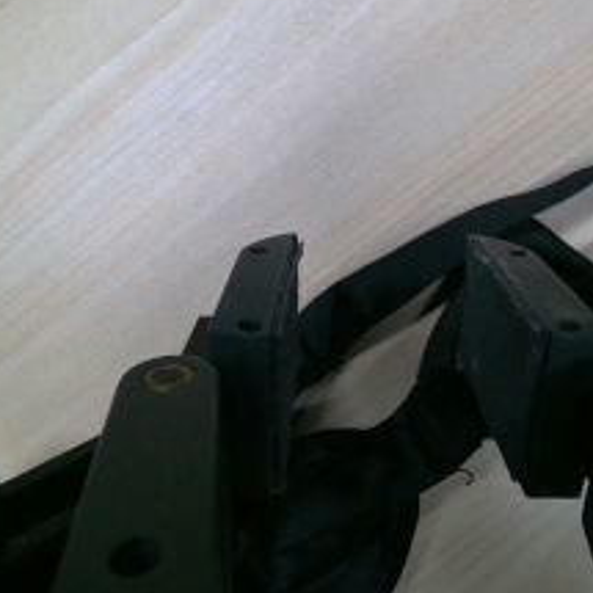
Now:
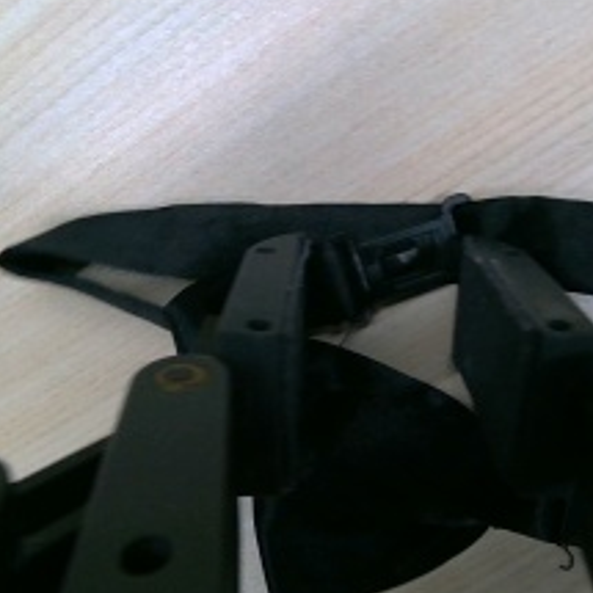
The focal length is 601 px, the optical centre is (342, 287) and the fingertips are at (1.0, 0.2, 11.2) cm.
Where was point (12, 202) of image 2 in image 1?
[14, 296]
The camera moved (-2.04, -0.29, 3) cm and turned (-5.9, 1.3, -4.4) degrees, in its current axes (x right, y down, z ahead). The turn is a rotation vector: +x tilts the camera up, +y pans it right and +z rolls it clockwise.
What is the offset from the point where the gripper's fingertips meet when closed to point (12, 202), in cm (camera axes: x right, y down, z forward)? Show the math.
Match in image 1: (14, 296)
Lens distortion: small, but the parallax is too slight for a reliable depth
Estimated depth ≈ 11.7 cm
Right of the camera = (x - centre x) * depth / focal length = (12 - 342) * 11.7 / 601 = -6.4 cm
Down from the camera = (y - centre y) * depth / focal length = (202 - 287) * 11.7 / 601 = -1.7 cm
From the fingertips = (right, down, depth) - fingertips = (-6.4, -1.7, 11.7) - (1.0, 0.2, 11.2) = (-7.4, -1.9, 0.5) cm
Between the fingers? no
